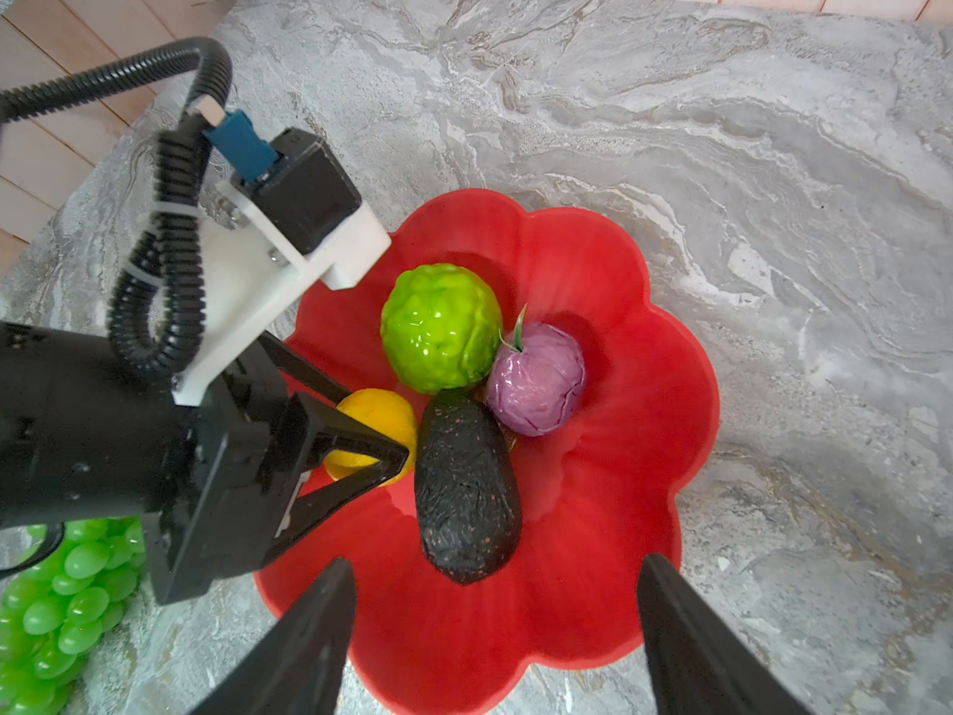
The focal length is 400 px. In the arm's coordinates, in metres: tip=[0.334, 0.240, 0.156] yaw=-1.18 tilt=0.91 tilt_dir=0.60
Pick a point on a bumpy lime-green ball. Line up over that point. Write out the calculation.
Bumpy lime-green ball: pixel (441, 321)
Going straight down, the gripper lands at: (548, 556)
Gap right in the image ≈ -0.043 m
Gap up in the image ≈ 0.104 m
Image right, in the arm's axes = (cos(yaw), sin(yaw)) = (cos(-1.18), sin(-1.18)) = (0.381, -0.925)
Image up, in the arm's axes = (-sin(yaw), cos(yaw)) = (0.925, 0.381)
Move = gap right × image right + gap up × image up = -0.043 × (0.381, -0.925) + 0.104 × (0.925, 0.381) = (0.080, 0.079) m
Target = tip + move = (0.334, 0.240) + (0.080, 0.079) = (0.414, 0.319) m
Length of the move = √(0.080² + 0.079²) = 0.112 m
Lined up before moving (within 0.02 m)? 0.112 ≥ 0.02, so no
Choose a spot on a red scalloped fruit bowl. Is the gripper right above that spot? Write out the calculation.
Red scalloped fruit bowl: pixel (445, 642)
Going straight down, the gripper lands at: (548, 556)
Gap right in the image ≈ -0.047 m
Gap up in the image ≈ -0.033 m
Image right, in the arm's axes = (cos(yaw), sin(yaw)) = (cos(-1.18), sin(-1.18)) = (0.381, -0.925)
Image up, in the arm's axes = (-sin(yaw), cos(yaw)) = (0.925, 0.381)
Move = gap right × image right + gap up × image up = -0.047 × (0.381, -0.925) + (-0.033) × (0.925, 0.381) = (-0.048, 0.031) m
Target = tip + move = (0.334, 0.240) + (-0.048, 0.031) = (0.286, 0.271) m
Length of the move = √((-0.048)² + 0.031²) = 0.057 m
Lined up (within 0.02 m)? 0.057 ≥ 0.02, so no
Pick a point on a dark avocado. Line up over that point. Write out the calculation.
Dark avocado: pixel (469, 510)
Going straight down, the gripper lands at: (548, 556)
Gap right in the image ≈ -0.031 m
Gap up in the image ≈ 0.020 m
Image right, in the arm's axes = (cos(yaw), sin(yaw)) = (cos(-1.18), sin(-1.18)) = (0.381, -0.925)
Image up, in the arm's axes = (-sin(yaw), cos(yaw)) = (0.925, 0.381)
Move = gap right × image right + gap up × image up = -0.031 × (0.381, -0.925) + 0.020 × (0.925, 0.381) = (0.007, 0.036) m
Target = tip + move = (0.334, 0.240) + (0.007, 0.036) = (0.341, 0.276) m
Length of the move = √(0.007² + 0.036²) = 0.037 m
Lined up before moving (within 0.02 m)? 0.037 ≥ 0.02, so no
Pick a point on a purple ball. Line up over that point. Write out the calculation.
Purple ball: pixel (536, 381)
Going straight down, the gripper lands at: (548, 556)
Gap right in the image ≈ 0.003 m
Gap up in the image ≈ 0.076 m
Image right, in the arm's axes = (cos(yaw), sin(yaw)) = (cos(-1.18), sin(-1.18)) = (0.381, -0.925)
Image up, in the arm's axes = (-sin(yaw), cos(yaw)) = (0.925, 0.381)
Move = gap right × image right + gap up × image up = 0.003 × (0.381, -0.925) + 0.076 × (0.925, 0.381) = (0.071, 0.026) m
Target = tip + move = (0.334, 0.240) + (0.071, 0.026) = (0.405, 0.266) m
Length of the move = √(0.071² + 0.026²) = 0.076 m
Lined up before moving (within 0.02 m)? 0.076 ≥ 0.02, so no
